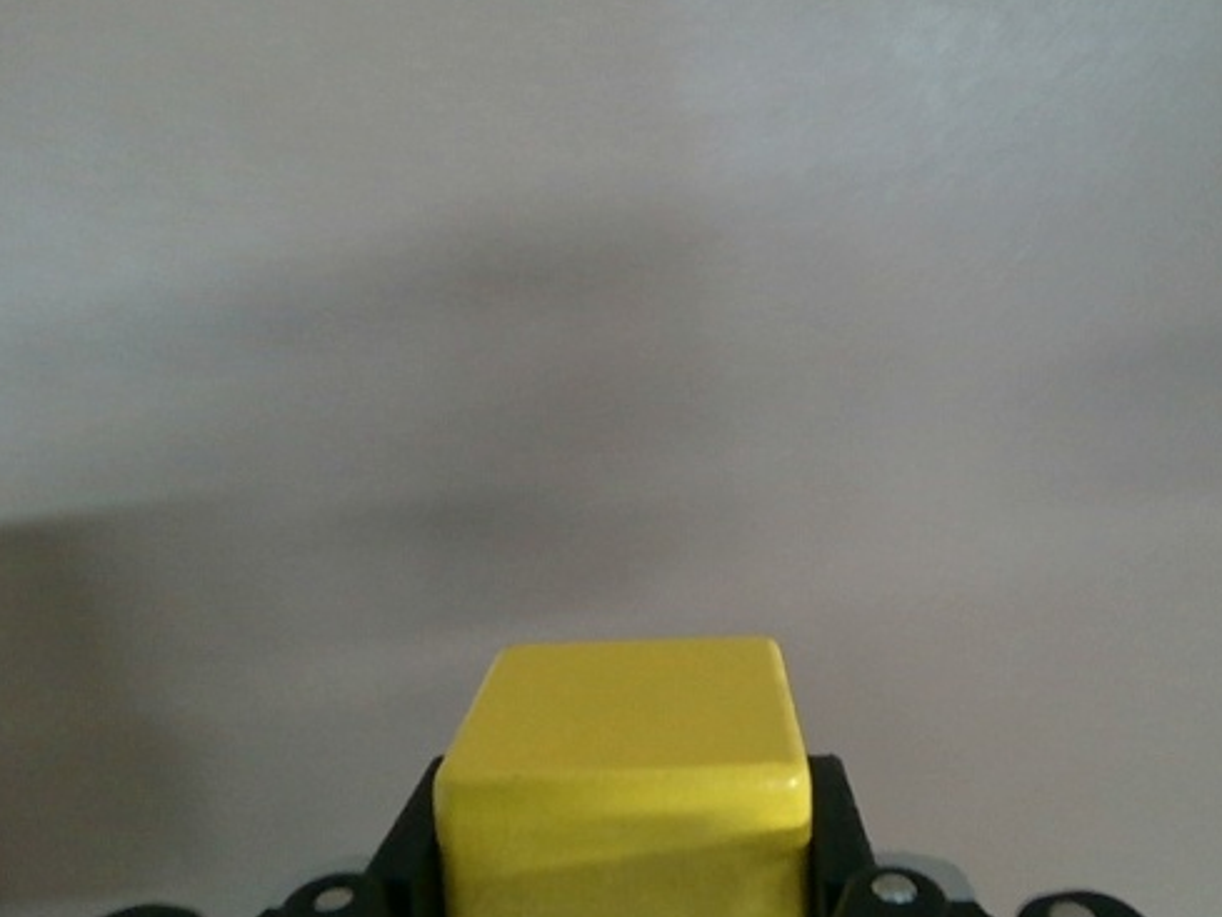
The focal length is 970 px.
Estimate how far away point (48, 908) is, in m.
0.425
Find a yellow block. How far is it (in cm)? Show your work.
Pixel: (625, 783)
Opposite edges: (441, 840), (808, 840)
Size in pixels = 808 - 441 = 367 px
Real size ~ 4.7 cm
Depth = focal length * real size / size in pixels = 970 * 4.7 / 367 = 12.4 cm
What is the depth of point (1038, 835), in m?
0.402
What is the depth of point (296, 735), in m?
0.397
